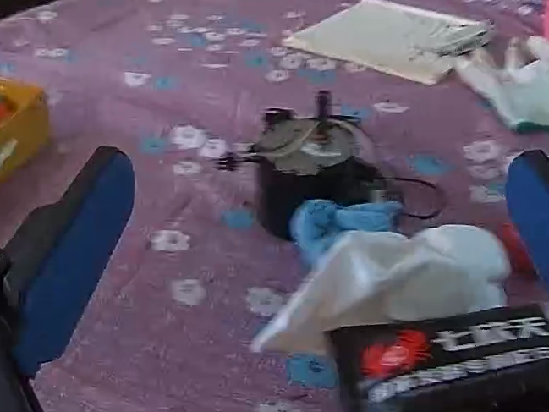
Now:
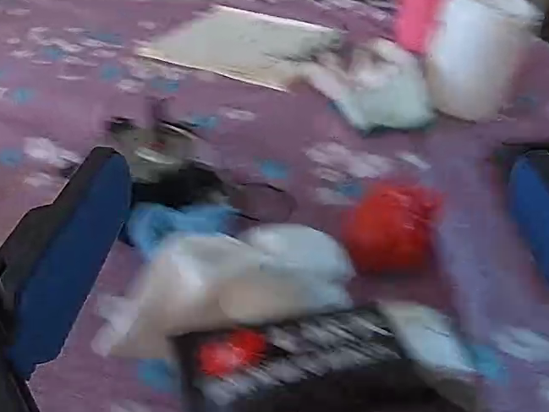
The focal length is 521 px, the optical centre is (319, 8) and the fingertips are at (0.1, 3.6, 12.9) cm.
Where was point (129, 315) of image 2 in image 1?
[288, 312]
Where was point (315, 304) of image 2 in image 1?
[477, 305]
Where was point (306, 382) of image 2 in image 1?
[469, 383]
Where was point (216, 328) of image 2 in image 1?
[377, 326]
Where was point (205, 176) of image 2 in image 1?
[365, 171]
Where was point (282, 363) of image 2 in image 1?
[443, 363]
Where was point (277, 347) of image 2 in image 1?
[440, 347]
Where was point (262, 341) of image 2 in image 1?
[426, 340]
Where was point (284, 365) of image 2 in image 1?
[446, 365]
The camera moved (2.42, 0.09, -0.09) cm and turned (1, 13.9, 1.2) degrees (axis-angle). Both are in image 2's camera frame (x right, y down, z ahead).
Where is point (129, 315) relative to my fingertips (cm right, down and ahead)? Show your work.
Same point in image 1: (288, 312)
Lens distortion: too large to triangulate
Depth by eye ≈ 17.4 cm
Right of the camera ≈ -7.7 cm
Down from the camera ≈ 12.5 cm
Offset = (right, down, depth) − fingertips = (-7.7, 12.5, 17.4) − (0.1, 3.6, 12.9) = (-7.8, 8.9, 4.5) cm
Is that point where the fingertips would close? no
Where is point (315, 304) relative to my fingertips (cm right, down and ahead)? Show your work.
Same point in image 1: (477, 305)
Lens distortion: too large to triangulate
Depth by eye ≈ 19.7 cm
Right of the camera ≈ -0.1 cm
Down from the camera ≈ 12.7 cm
Offset = (right, down, depth) − fingertips = (-0.1, 12.7, 19.7) − (0.1, 3.6, 12.9) = (-0.2, 9.1, 6.8) cm
Is that point where the fingertips would close? no
